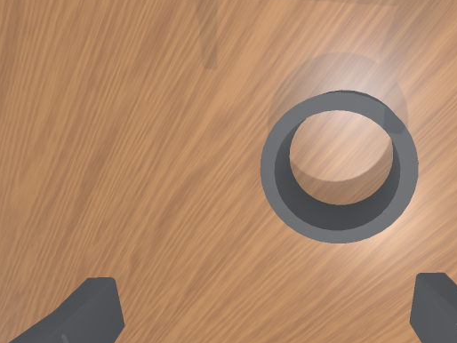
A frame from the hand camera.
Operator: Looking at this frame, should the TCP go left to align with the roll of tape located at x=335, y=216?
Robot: no
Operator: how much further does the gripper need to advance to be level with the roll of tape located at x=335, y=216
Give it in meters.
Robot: Close to 0.130 m.
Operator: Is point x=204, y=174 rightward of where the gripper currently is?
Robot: no
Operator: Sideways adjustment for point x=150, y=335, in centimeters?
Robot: 13.8 cm to the left to line up with point x=150, y=335.
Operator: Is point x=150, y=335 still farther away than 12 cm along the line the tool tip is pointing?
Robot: yes
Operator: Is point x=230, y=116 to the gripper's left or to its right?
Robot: I'm going with left.
